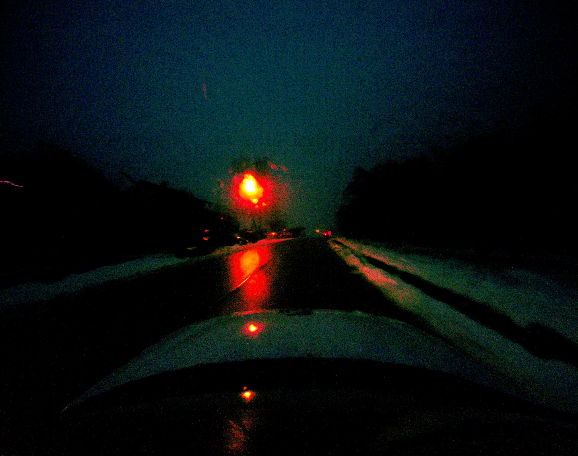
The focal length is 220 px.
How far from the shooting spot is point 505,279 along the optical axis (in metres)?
5.49

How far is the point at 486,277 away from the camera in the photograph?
549cm

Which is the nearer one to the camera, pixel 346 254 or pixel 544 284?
pixel 544 284

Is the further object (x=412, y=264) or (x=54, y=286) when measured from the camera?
(x=412, y=264)

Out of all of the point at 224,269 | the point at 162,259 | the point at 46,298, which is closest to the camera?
the point at 46,298

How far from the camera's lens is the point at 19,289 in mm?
5008

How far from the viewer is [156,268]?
7.96 meters

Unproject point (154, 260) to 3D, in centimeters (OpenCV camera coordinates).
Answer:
(-624, 152, 978)

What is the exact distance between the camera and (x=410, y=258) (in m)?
9.07

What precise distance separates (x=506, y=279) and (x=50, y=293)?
11002 millimetres

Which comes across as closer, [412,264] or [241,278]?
[241,278]

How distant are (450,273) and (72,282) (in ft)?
33.5

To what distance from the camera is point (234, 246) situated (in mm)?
18353

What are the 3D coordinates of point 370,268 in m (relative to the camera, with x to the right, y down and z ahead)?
(2.49, 1.33, 6.95)

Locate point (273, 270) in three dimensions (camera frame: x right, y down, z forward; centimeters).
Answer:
(-74, 160, 803)

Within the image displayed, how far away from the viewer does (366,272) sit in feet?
22.4

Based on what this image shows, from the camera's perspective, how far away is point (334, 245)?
54.9 ft

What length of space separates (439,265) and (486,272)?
1244mm

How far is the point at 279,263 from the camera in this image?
9.54 metres

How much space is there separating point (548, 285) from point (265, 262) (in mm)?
9020

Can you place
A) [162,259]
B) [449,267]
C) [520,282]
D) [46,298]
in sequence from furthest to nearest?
[162,259]
[449,267]
[520,282]
[46,298]

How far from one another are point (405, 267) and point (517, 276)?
3331mm

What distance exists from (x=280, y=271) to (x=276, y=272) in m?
0.30
